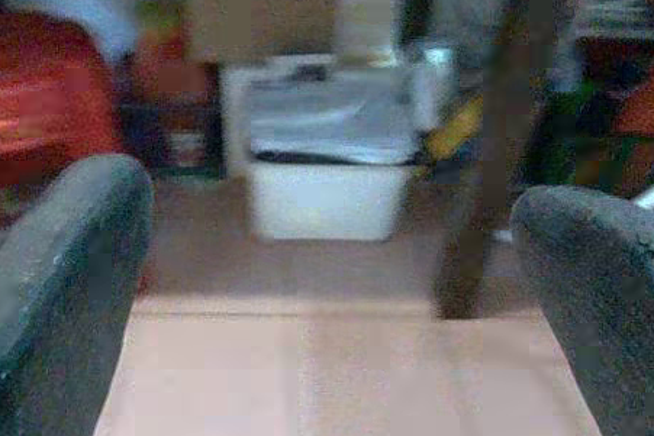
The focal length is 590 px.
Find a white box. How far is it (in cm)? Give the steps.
Position in the image: (292, 197)
Edge pixels: (250, 198), (402, 205)
Size in the image = sqrt((402 - 250)^2 + (205 - 198)^2) = 152 px
Real size: about 28.6 cm
Depth = focal length * real size / size in the image = 590 * 28.6 / 152 = 111.0 cm
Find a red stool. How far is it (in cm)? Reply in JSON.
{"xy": [5, 94], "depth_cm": 80.6}
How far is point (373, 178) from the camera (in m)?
1.055
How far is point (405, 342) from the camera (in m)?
0.978
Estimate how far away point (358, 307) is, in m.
1.031
